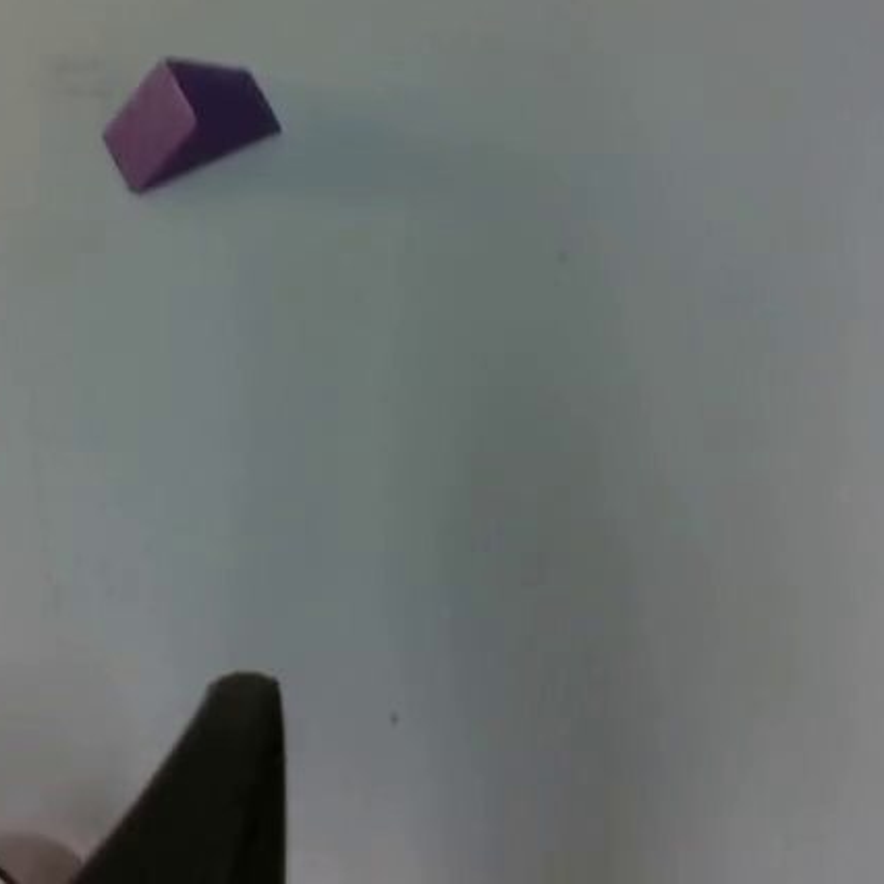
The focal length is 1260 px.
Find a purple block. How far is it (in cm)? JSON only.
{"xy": [194, 115], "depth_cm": 42.5}
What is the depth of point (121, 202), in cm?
44.9
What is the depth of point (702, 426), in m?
0.417
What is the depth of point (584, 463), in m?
0.414
